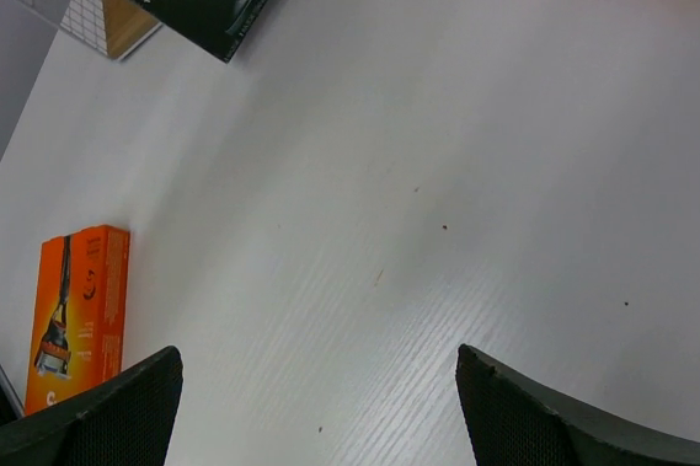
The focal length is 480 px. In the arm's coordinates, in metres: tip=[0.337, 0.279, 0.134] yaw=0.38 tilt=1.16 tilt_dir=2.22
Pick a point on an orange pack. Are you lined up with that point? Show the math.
Orange pack: pixel (83, 279)
Spot straight below the gripper: (441, 376)
Gap right in the image ≈ -0.295 m
Gap up in the image ≈ 0.090 m
Image right, in the arm's axes = (cos(yaw), sin(yaw)) = (cos(0.38), sin(0.38)) = (0.929, 0.371)
Image up, in the arm's axes = (-sin(yaw), cos(yaw)) = (-0.371, 0.929)
Move = gap right × image right + gap up × image up = -0.295 × (0.929, 0.371) + 0.090 × (-0.371, 0.929) = (-0.307, -0.026) m
New position = tip + move = (0.337, 0.279) + (-0.307, -0.026) = (0.030, 0.253) m
Distance to move = √((-0.307)² + (-0.026)²) = 0.308 m
Lined up (within 0.02 m)? 0.308 ≥ 0.02, so no
